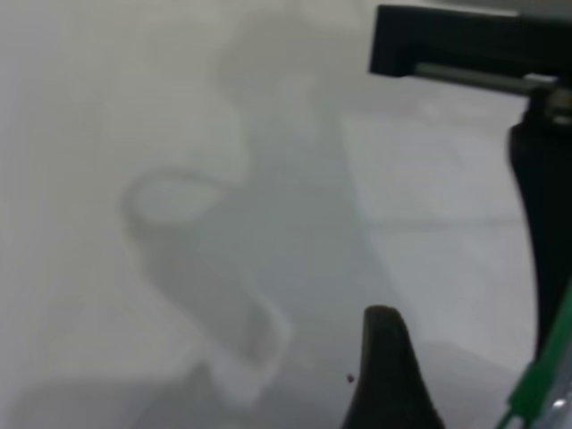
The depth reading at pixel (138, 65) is 30.0 centimetres.
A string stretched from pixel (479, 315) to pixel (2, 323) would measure 22.3 centimetres.
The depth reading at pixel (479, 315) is 27.5 centimetres.
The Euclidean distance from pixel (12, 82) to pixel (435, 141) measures 22.7 centimetres.
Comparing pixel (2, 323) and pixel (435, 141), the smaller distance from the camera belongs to pixel (2, 323).
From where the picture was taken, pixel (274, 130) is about 29.4 centimetres away.
